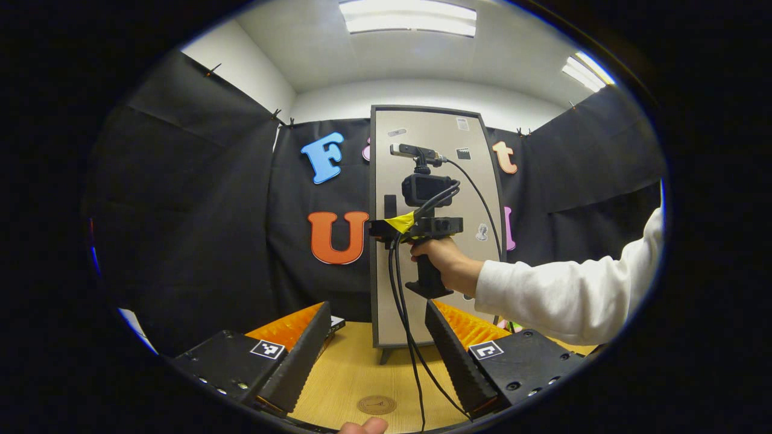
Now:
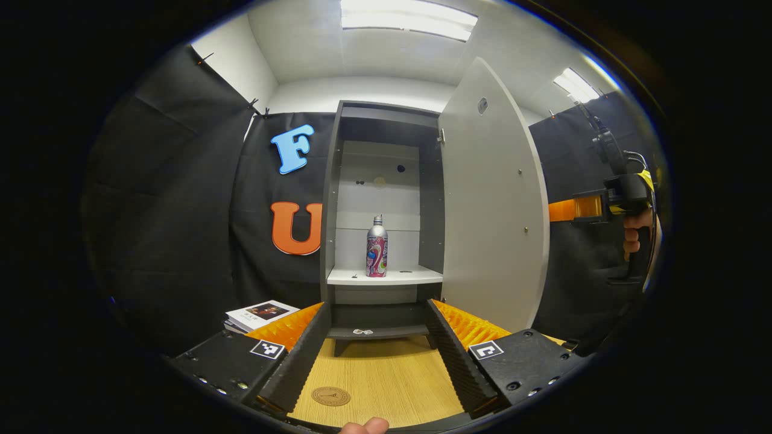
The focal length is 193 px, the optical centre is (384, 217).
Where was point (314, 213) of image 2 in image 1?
[353, 222]
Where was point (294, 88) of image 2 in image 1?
[314, 96]
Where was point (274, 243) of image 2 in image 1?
[313, 254]
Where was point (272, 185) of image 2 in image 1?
[308, 196]
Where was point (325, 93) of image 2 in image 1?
[347, 99]
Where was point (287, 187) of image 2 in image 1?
[323, 197]
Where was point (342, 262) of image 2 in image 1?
hidden
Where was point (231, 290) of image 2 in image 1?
[270, 303]
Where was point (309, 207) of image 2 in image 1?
[347, 216]
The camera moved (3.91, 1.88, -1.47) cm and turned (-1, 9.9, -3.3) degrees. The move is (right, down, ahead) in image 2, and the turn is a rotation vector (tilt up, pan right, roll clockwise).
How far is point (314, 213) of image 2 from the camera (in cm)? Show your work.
Match in image 1: (353, 222)
Lens distortion: small
Without the rotation = (353, 222) rotated by (1, -9.9, 3.3) degrees = (317, 216)
Shift in x = 317 − 314 = 3 px, too small to triangulate
Depth ≈ 89.2 cm
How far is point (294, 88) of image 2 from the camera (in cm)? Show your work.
Match in image 1: (314, 96)
Lens distortion: too large to triangulate
Depth ≈ 145.8 cm
